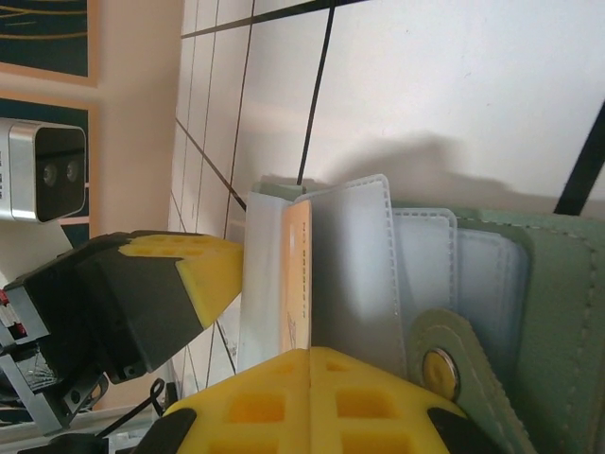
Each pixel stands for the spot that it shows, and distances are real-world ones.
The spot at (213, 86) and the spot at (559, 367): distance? The distance from the spot at (213, 86) to the spot at (559, 367) is 29.5 centimeters.
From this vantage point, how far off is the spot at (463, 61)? Relative to the camera, the spot at (463, 61) sits at a depth of 7.9 centimeters.
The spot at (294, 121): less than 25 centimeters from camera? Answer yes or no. yes
